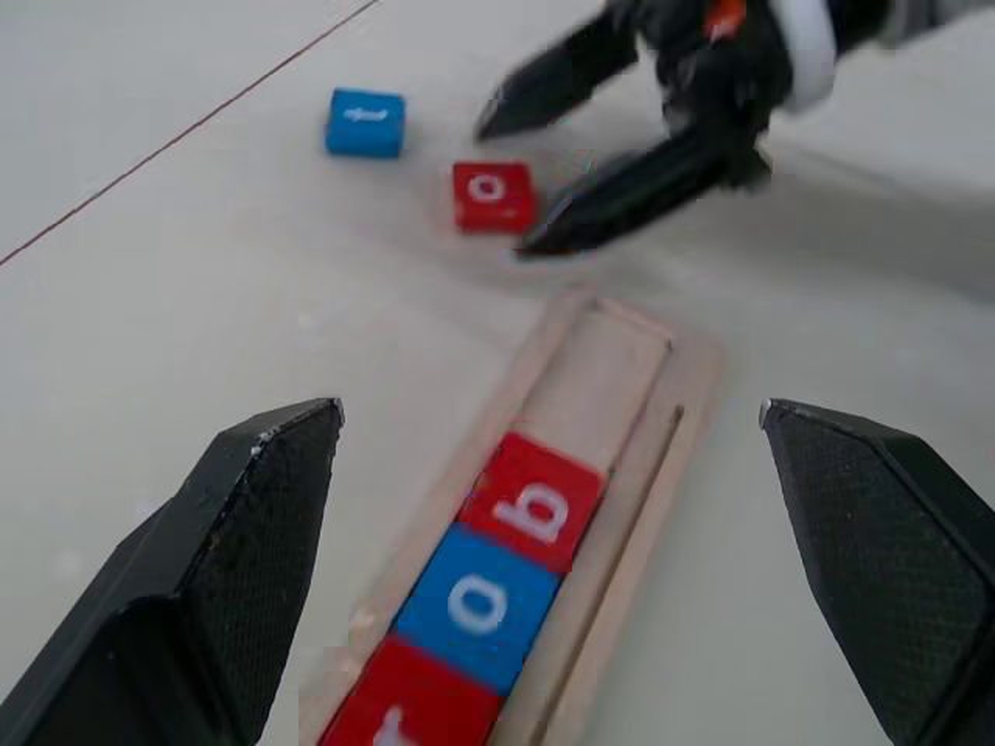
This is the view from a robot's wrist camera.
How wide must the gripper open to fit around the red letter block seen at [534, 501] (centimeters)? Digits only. 3.0
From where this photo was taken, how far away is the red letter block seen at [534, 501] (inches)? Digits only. 6.4
